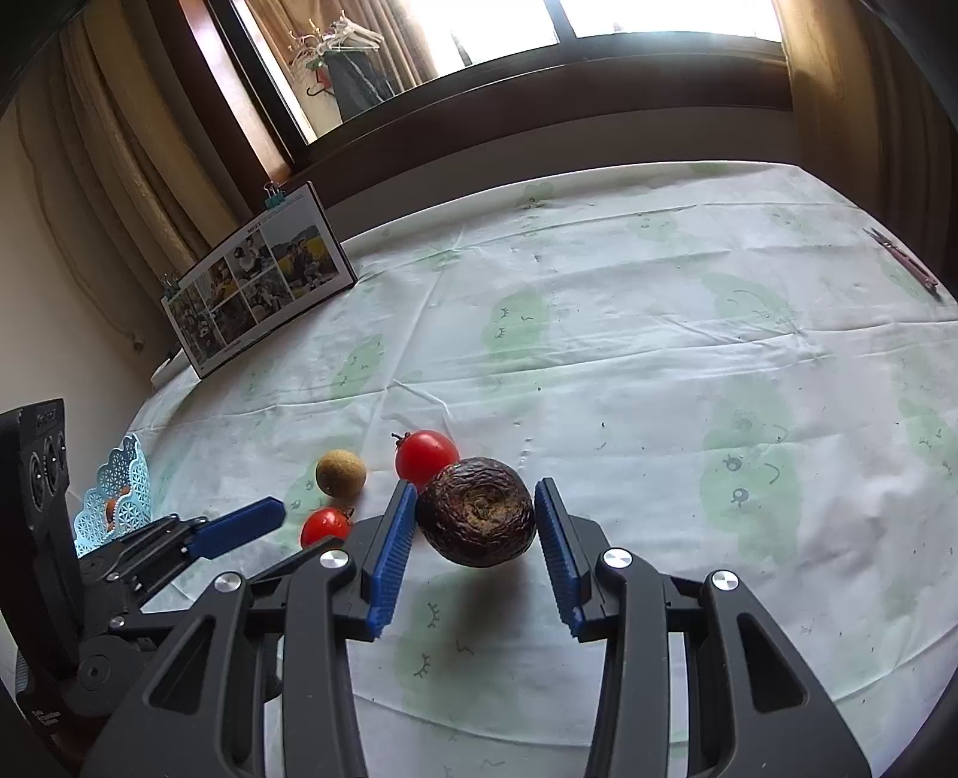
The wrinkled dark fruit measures 0.034 metres across.
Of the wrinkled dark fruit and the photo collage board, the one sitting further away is the photo collage board.
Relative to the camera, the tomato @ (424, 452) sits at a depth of 0.159 metres.
